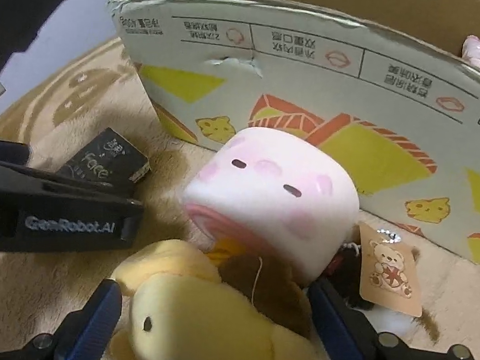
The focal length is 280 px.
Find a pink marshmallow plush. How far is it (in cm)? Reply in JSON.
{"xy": [269, 192], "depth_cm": 10.8}
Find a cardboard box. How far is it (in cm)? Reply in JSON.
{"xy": [226, 54], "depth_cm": 10.5}
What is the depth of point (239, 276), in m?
0.109
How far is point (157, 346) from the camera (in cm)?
9.6
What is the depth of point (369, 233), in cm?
12.7
